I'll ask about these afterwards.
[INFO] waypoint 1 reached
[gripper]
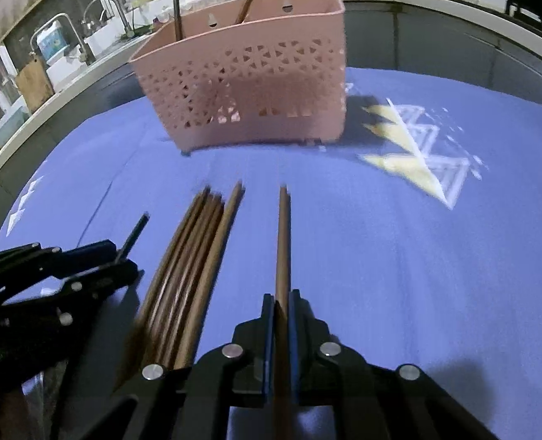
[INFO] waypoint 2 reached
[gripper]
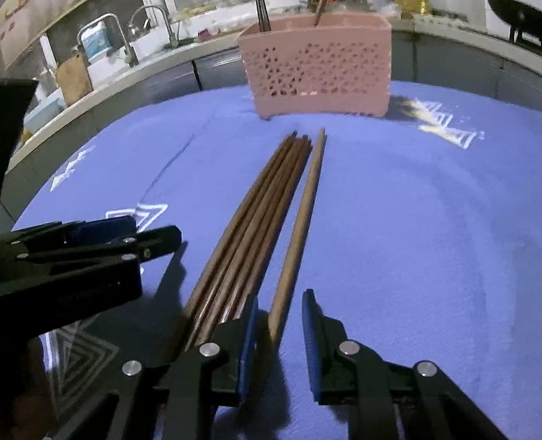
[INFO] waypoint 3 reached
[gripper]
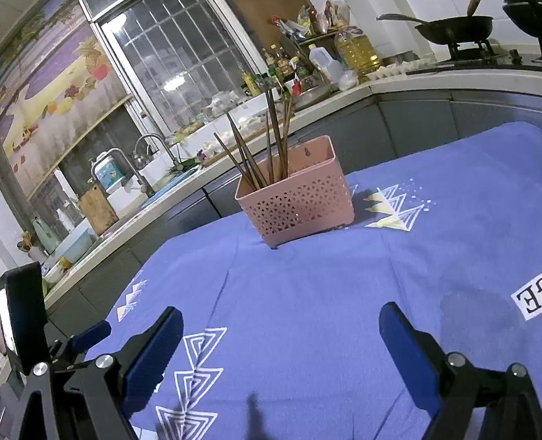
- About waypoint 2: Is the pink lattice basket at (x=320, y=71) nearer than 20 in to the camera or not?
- Yes
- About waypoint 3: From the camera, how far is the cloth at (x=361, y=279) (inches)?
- 11.2 in
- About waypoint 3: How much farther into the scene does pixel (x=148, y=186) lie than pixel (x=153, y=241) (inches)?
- 11.1 in
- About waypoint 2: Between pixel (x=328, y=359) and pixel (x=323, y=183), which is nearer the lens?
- Pixel (x=328, y=359)
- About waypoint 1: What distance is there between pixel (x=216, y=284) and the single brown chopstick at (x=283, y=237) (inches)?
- 1.9 in
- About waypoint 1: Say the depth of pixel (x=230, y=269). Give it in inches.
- 5.8 in
